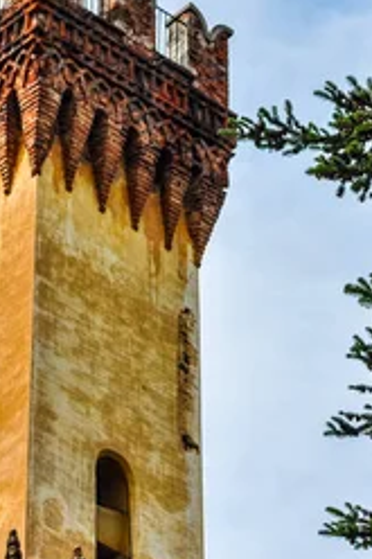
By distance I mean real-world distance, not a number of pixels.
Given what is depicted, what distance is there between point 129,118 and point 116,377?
477cm

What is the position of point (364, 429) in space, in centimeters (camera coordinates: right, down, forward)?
(102, 86, 1396)

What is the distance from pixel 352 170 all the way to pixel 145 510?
66.4ft

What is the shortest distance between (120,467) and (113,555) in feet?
4.21

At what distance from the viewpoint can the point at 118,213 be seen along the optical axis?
36.9 m

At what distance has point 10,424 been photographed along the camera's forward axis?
33.3 metres

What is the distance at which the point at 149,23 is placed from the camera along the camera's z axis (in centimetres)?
3921

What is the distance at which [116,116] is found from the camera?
123 feet

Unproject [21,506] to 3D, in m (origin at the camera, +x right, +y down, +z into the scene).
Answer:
(-2.18, 3.00, 32.25)

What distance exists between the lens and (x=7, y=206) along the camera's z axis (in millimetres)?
36157

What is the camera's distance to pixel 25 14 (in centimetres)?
3720

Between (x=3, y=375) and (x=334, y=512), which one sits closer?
(x=334, y=512)

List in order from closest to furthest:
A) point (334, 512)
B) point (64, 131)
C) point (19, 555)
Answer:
point (334, 512) → point (19, 555) → point (64, 131)

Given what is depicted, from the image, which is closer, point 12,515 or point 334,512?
point 334,512

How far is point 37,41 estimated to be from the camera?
36830 millimetres

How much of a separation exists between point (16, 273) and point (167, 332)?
2.65m

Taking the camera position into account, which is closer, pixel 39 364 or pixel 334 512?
pixel 334 512

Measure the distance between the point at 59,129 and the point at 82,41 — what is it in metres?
1.69

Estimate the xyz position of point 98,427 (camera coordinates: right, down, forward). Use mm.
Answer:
(-1223, 2055, 33947)

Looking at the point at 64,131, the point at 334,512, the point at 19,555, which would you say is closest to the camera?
the point at 334,512

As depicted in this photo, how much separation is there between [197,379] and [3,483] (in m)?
4.60

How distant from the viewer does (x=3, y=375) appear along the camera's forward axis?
3400 cm

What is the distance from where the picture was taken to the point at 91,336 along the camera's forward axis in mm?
34835
